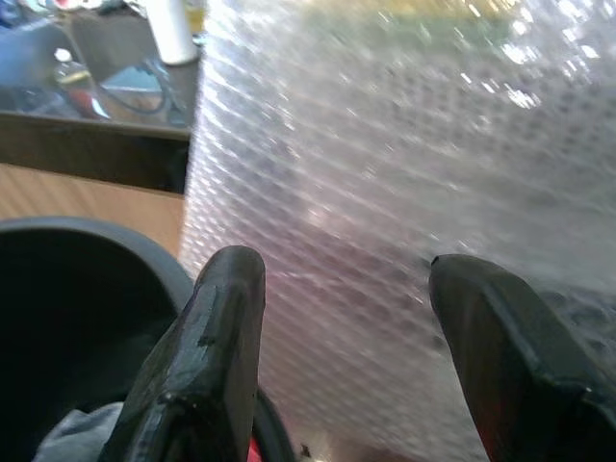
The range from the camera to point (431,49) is 104 mm.
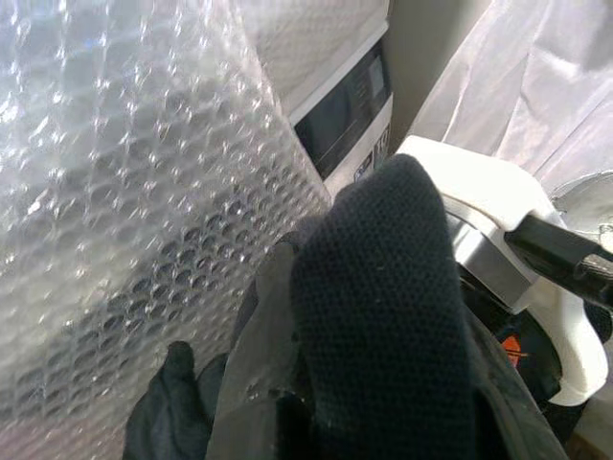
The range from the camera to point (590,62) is 342 mm.
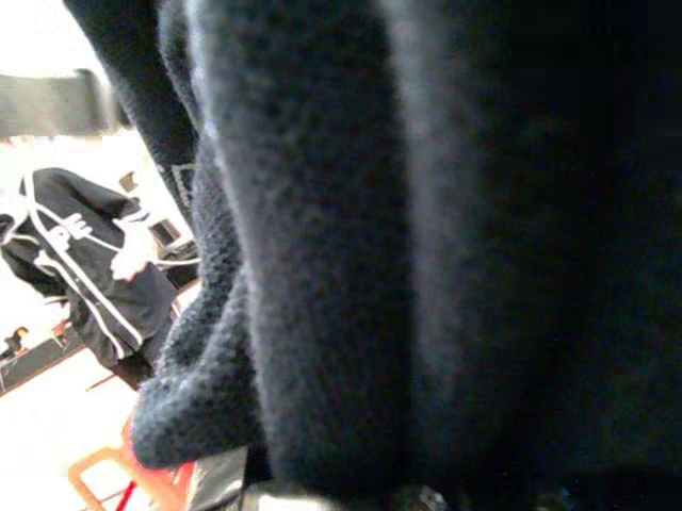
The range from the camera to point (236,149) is 62 mm.
